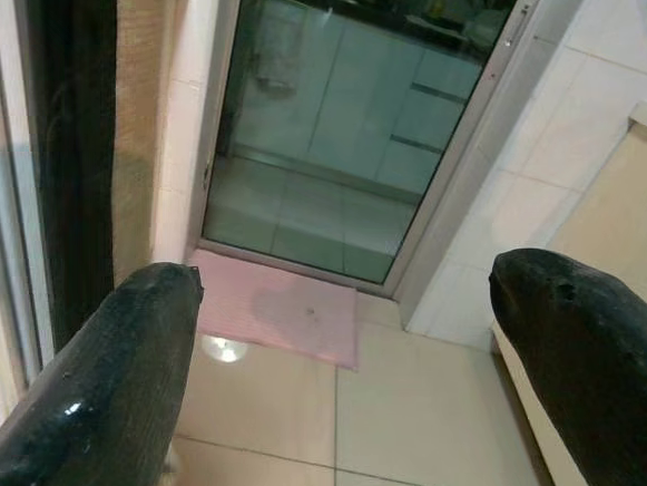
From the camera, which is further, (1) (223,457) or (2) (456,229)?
(2) (456,229)

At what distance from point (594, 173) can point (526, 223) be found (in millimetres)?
166

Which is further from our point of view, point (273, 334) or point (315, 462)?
point (273, 334)

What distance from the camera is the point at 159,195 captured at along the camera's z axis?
41.39 inches

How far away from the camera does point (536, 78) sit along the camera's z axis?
0.874m

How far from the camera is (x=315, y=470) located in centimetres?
87.6

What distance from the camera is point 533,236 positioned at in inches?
40.50

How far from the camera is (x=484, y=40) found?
1.005m

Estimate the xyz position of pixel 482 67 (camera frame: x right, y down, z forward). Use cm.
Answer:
(36.5, -40.3, 103.2)

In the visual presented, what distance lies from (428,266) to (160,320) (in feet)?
3.628

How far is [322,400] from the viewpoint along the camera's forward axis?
0.996 meters

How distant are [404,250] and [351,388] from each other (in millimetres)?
402

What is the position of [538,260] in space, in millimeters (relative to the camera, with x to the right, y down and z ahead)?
(42, 3, 88)

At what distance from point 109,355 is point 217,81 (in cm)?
108.3

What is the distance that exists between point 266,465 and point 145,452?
88.4cm

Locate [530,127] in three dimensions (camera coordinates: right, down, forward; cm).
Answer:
(41.6, -23.3, 91.0)

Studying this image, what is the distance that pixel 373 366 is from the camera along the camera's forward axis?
111.6 centimetres

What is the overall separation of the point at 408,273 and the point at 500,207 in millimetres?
330

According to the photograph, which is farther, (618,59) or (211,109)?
(211,109)

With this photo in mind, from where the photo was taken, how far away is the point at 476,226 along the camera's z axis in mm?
1027

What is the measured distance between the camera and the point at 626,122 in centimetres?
89.5
